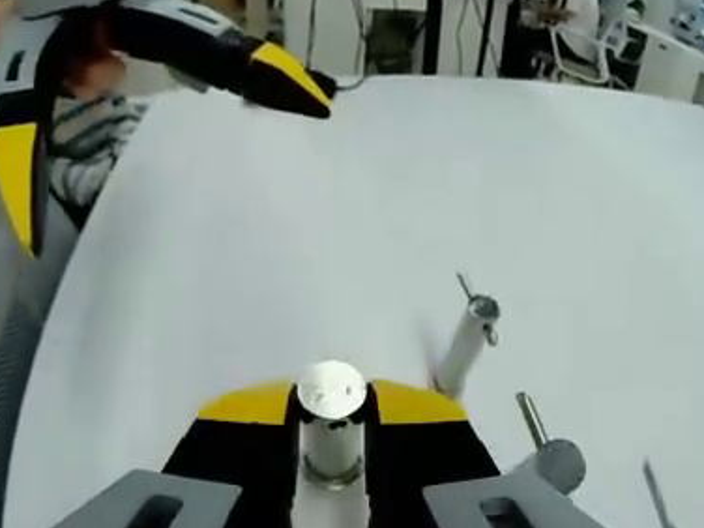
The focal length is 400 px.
Input: For this image, determine the depth of the point at <160, 517>. Answer in cm.
Output: Approximately 5.3 cm.
Input: The point at <495, 379> — depth in cm?
Output: Approximately 19.4 cm.
Input: Report the depth value at the point at <221, 302>. Answer in cm.
Output: Approximately 22.0 cm.
Input: Judging from the image, how far is the point at <160, 517> from the point at <495, 379> in cm?
Output: Approximately 17.7 cm.
Input: Give me the direct distance from the point at <465, 169> to the point at <221, 302>. Answer in cm.
Output: Approximately 23.7 cm.
Input: Who is nearer to the camera, the point at <465, 169> or the point at <102, 70>?
Output: The point at <102, 70>.
